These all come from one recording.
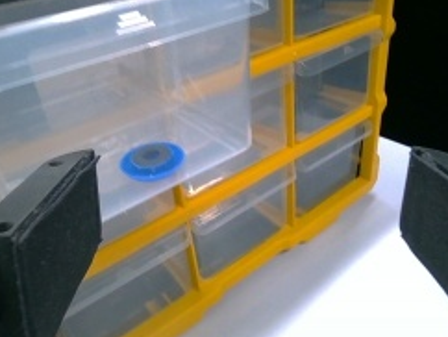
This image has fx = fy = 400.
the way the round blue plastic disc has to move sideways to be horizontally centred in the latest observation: right.
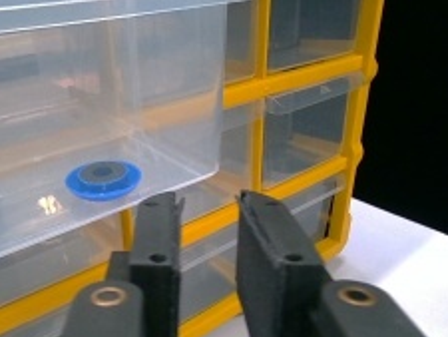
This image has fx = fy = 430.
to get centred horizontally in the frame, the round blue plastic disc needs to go right.
